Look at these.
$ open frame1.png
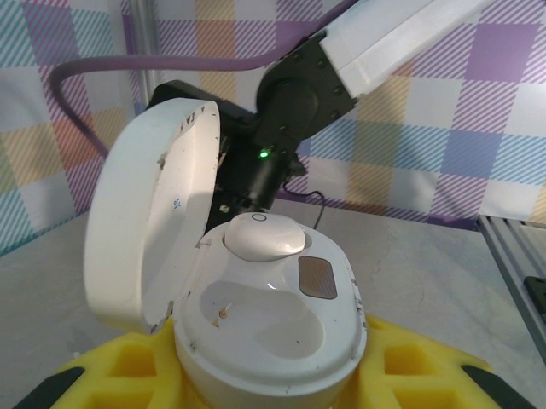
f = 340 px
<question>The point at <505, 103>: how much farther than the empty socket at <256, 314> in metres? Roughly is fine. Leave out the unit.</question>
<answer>0.52</answer>
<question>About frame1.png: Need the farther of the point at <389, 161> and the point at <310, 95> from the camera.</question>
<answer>point at <389, 161></answer>
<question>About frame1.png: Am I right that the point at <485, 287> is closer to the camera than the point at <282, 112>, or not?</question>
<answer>Nope</answer>
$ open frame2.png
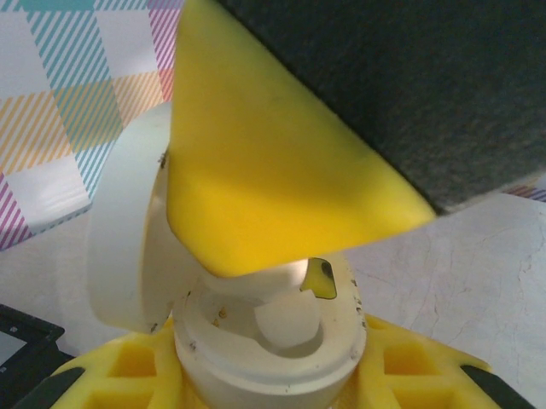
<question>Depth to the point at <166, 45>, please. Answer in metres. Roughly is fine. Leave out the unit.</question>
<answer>0.56</answer>
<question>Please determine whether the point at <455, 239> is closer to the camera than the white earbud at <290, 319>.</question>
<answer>Nope</answer>
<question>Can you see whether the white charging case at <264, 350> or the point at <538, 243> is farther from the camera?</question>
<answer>point at <538, 243></answer>
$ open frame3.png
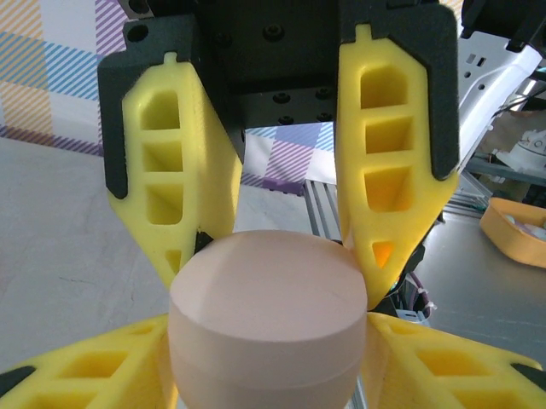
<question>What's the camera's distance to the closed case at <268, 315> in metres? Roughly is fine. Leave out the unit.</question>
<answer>0.06</answer>
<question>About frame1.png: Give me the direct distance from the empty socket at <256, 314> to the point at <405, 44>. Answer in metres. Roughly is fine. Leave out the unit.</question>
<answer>0.23</answer>
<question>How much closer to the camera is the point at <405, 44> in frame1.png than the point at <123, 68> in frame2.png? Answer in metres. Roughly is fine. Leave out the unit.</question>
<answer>0.28</answer>
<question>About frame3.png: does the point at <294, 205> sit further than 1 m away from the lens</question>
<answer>Nope</answer>
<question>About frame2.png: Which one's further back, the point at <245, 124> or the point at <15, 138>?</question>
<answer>point at <15, 138></answer>
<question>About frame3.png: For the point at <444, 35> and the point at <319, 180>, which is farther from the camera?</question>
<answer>point at <319, 180></answer>
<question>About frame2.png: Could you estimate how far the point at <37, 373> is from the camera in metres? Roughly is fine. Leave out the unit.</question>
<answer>0.24</answer>
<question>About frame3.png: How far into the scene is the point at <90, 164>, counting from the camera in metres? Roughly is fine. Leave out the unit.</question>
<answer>0.59</answer>
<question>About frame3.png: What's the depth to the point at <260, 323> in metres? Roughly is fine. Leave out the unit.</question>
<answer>0.06</answer>
